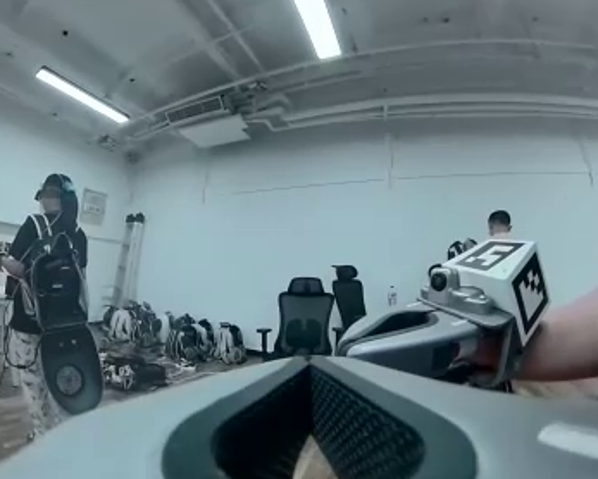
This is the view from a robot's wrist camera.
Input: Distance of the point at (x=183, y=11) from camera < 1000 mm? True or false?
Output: false
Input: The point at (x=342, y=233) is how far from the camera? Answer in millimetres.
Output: It's about 2858 mm away.
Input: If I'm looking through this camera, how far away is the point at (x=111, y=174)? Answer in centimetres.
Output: Somewhere near 378 cm.
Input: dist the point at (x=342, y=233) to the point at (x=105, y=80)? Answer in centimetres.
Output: Roughly 354 cm in a straight line.
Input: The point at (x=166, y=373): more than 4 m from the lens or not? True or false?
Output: false
